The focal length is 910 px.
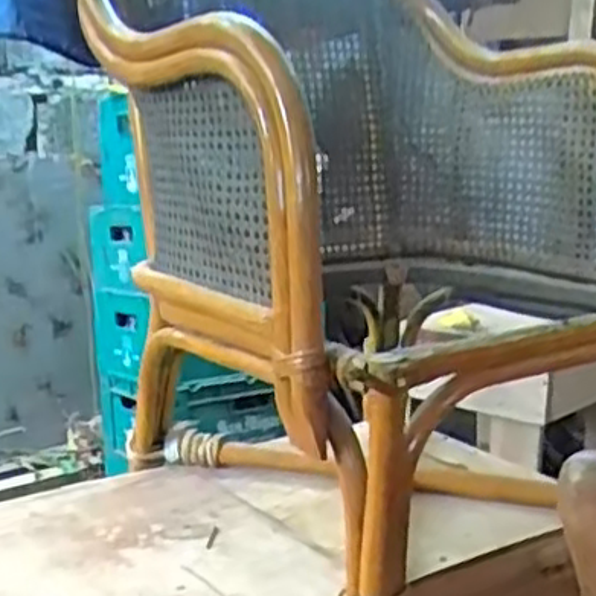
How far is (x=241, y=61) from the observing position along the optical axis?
809 millimetres

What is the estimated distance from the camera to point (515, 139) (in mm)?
1180

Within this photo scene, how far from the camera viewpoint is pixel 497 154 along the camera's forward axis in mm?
1206

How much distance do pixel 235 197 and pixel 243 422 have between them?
121.7cm

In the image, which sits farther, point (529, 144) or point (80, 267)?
point (80, 267)

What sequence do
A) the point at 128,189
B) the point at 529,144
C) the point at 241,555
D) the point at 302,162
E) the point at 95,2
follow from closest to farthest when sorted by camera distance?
1. the point at 302,162
2. the point at 241,555
3. the point at 95,2
4. the point at 529,144
5. the point at 128,189

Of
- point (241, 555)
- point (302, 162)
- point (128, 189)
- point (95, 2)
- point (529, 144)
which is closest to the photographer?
point (302, 162)

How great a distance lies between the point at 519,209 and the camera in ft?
3.91

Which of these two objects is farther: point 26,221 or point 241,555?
point 26,221

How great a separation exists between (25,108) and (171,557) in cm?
158.1

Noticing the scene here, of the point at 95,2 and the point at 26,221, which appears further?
the point at 26,221

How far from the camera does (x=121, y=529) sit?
37.12 inches

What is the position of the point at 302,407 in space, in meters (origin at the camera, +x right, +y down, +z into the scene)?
(0.004, 0.091, 0.747)

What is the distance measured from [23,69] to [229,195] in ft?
4.80

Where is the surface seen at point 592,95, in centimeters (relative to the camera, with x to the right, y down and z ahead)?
(33.7, -23.1, 109.1)

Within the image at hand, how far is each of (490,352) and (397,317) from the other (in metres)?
0.51

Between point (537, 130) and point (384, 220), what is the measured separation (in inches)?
9.34

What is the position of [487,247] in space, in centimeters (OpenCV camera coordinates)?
(24.9, -6.5, 122.6)

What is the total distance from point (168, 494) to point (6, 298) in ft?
4.25

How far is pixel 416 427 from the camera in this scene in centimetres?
75.4

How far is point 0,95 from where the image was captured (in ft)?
7.08

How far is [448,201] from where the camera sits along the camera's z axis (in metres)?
1.25

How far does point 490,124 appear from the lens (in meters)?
1.20
